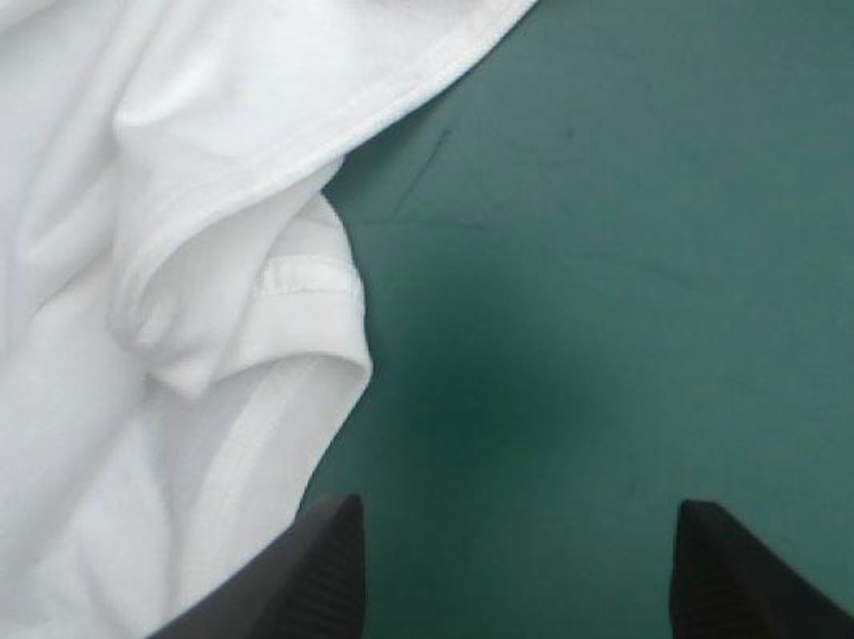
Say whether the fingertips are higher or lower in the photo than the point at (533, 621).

higher

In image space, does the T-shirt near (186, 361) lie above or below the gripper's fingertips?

above

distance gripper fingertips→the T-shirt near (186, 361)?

around 13.6 cm

